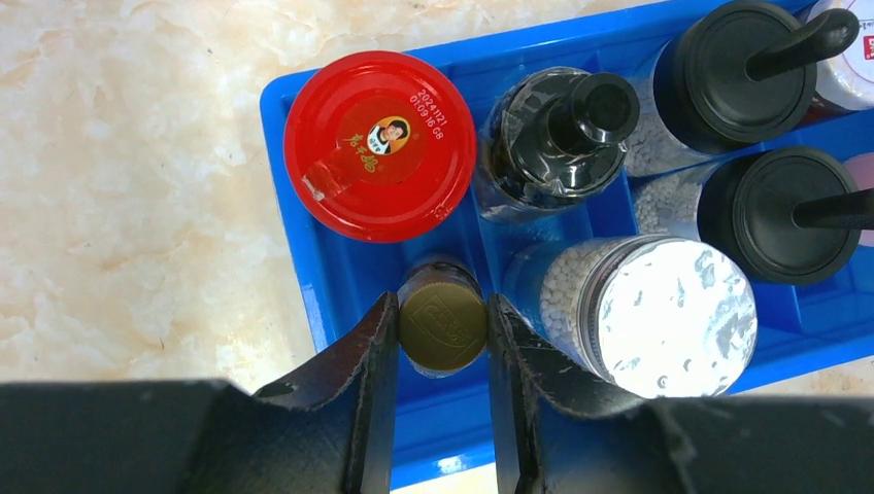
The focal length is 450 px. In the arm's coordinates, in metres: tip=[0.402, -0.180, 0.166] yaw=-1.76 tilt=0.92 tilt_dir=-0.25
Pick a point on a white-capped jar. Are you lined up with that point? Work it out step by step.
White-capped jar: at (638, 303)
Spot straight below the gripper: (444, 304)
Error right in the picture ≈ 0.061 m
Error up in the picture ≈ 0.001 m
Picture right, in the arm's axes = (cos(yaw), sin(yaw)) = (cos(-1.76), sin(-1.76)) = (-0.188, -0.982)
Picture up, in the arm's axes = (-sin(yaw), cos(yaw)) = (0.982, -0.188)
Move = error right * picture right + error up * picture up = 0.061 * (-0.188, -0.982) + 0.001 * (0.982, -0.188) = (-0.010, -0.060) m
New position = tip + move = (0.402, -0.180) + (-0.010, -0.060) = (0.392, -0.240) m
Length of the move = sqrt((-0.010)^2 + (-0.060)^2) = 0.061 m
Lined up (within 0.02 m)? 0.061 >= 0.02, so no
